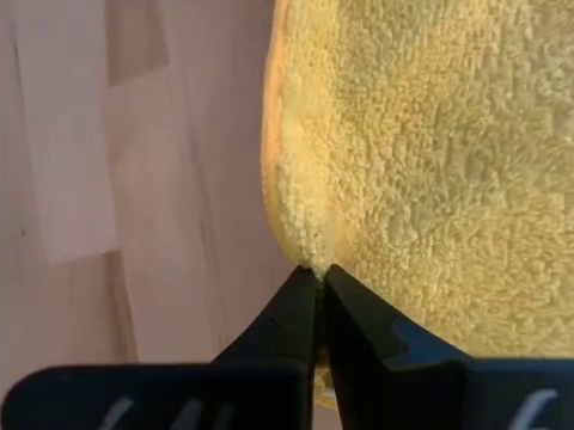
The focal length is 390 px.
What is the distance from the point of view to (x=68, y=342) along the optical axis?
0.163 meters

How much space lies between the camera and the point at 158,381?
0.035 meters

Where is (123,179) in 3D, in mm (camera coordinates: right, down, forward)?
(-66, -14, 156)

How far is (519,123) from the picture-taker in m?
0.108

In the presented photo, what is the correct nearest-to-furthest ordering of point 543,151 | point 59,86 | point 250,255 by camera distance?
1. point 543,151
2. point 250,255
3. point 59,86

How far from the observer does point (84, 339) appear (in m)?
0.161

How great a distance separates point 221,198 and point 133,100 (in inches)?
2.24

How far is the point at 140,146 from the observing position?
154 millimetres

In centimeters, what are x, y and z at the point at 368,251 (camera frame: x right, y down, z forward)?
(2.4, 1.1, 11.5)

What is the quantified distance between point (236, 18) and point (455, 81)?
81 mm

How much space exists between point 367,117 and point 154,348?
0.381 ft

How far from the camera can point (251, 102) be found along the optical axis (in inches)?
5.50

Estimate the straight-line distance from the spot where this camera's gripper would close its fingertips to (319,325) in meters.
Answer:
0.020

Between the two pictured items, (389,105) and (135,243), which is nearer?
(389,105)

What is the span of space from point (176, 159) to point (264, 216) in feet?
0.140

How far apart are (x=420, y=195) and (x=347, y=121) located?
0.031 meters

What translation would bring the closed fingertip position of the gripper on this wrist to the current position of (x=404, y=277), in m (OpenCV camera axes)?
(0.025, -0.001, 0.004)

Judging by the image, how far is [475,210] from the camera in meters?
0.111

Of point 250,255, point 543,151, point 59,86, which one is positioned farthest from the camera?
point 59,86

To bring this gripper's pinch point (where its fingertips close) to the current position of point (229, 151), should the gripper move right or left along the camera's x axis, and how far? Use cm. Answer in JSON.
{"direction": "left", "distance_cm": 3.1}

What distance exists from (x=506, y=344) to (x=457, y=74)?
0.078 meters

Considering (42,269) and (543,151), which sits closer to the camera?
(543,151)

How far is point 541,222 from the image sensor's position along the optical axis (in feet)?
0.351

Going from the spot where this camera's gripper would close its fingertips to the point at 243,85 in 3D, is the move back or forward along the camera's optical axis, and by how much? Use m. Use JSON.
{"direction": "forward", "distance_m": 0.032}

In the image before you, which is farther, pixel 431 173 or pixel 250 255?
pixel 250 255

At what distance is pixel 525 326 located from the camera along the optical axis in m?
0.107

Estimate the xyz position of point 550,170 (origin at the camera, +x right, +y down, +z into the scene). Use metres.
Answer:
(0.072, -0.012, 0.106)
